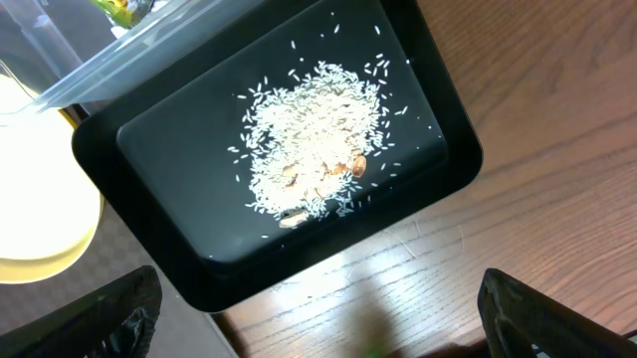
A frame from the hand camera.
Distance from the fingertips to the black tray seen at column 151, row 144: 0.239 metres.
